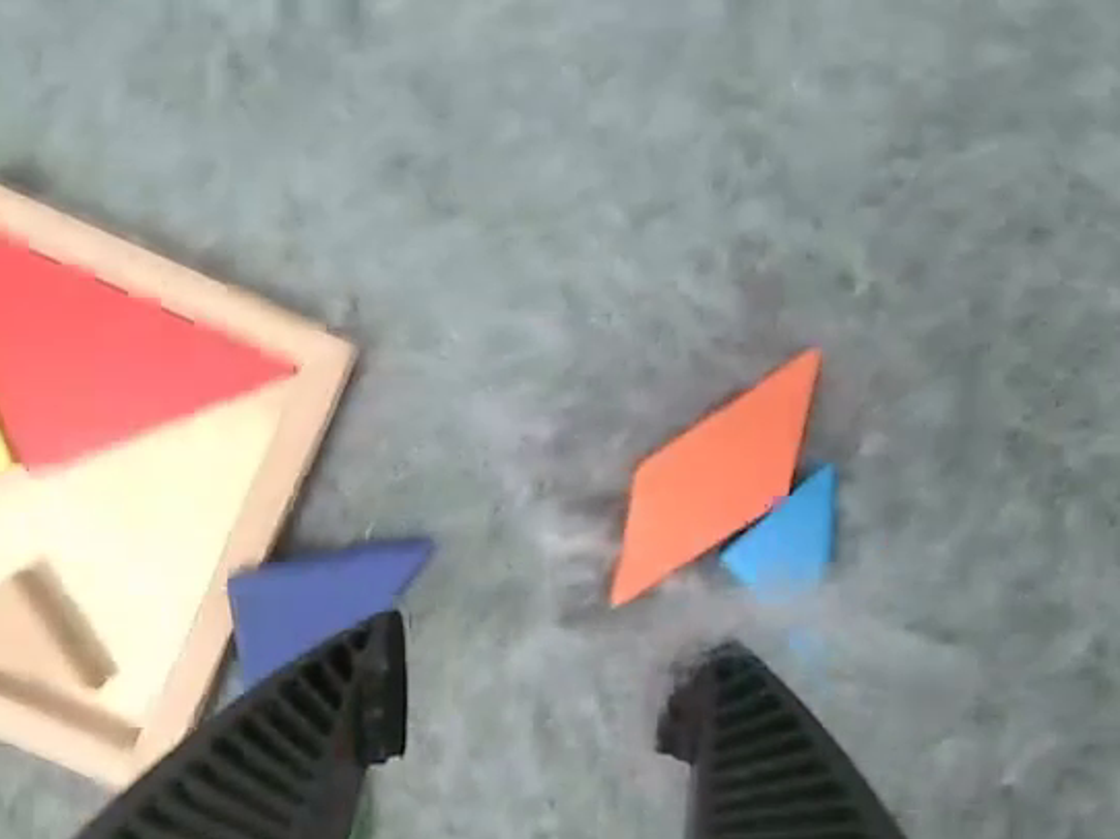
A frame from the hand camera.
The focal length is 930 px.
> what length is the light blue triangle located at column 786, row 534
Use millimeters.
It measures roughly 29 mm.
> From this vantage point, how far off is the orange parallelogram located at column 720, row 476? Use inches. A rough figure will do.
Roughly 9 in from the viewpoint.
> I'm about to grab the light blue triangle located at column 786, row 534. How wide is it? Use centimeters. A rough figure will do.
About 2 cm.
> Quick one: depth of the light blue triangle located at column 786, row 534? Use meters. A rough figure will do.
It's roughly 0.22 m from the lens.
